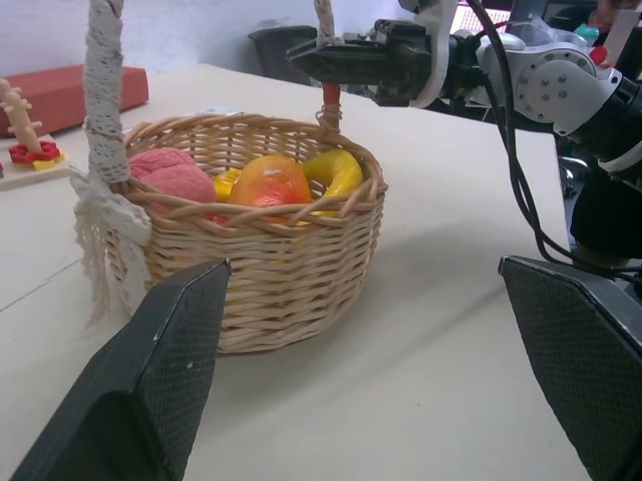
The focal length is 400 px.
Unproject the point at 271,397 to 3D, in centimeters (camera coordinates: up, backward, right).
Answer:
(-9.1, -23.0, -2.9)

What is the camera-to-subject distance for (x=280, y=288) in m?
0.215

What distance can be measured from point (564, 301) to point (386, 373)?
0.625 ft

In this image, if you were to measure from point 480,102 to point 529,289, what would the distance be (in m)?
0.272

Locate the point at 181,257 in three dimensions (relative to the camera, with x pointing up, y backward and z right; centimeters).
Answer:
(-0.8, -20.7, -7.3)

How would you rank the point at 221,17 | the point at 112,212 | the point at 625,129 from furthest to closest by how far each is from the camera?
1. the point at 221,17
2. the point at 625,129
3. the point at 112,212

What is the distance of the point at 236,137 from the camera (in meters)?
0.349

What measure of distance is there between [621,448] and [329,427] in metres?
0.176

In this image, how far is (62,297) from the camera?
0.283 metres

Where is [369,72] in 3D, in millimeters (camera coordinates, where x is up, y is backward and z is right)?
(123, -285, 35)

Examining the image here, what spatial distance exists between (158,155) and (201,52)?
2.384ft

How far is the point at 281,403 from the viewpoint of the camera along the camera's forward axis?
0.227m

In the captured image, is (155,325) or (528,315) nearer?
(155,325)

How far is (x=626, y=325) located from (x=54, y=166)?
53.4 cm

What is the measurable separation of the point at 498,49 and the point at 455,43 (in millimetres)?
30

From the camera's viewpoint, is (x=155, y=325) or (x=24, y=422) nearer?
(x=155, y=325)

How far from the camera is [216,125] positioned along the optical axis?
336 mm

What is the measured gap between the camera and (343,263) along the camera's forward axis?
9.29 inches

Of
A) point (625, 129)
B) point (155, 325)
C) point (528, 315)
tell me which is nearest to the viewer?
point (155, 325)

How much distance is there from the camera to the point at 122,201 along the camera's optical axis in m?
0.203

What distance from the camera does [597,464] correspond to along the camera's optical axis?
0.067 meters

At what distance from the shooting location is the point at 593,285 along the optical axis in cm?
7.3
